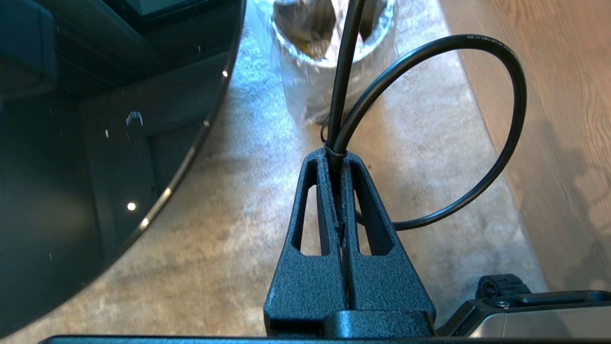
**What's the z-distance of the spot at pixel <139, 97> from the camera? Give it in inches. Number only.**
14.5

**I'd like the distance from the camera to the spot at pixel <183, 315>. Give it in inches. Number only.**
29.5

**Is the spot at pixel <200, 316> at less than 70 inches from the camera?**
Yes

